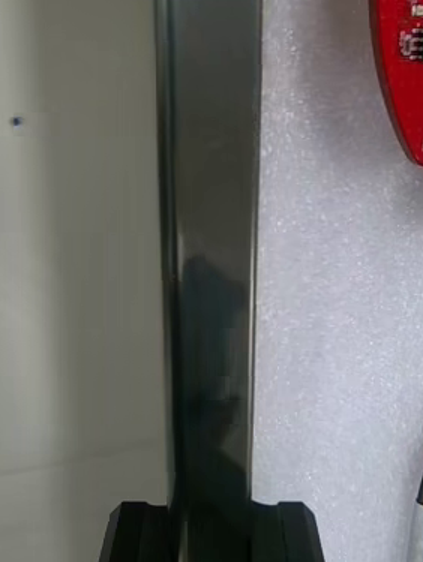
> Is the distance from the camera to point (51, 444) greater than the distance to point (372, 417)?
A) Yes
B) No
B
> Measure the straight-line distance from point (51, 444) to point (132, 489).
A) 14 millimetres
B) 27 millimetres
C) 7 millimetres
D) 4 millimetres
B
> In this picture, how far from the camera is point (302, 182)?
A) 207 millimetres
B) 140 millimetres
B
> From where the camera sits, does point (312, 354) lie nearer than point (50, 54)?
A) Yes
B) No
B
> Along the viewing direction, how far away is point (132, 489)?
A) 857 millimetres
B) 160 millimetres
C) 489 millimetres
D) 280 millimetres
B
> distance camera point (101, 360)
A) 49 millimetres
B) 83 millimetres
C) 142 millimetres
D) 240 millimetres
C
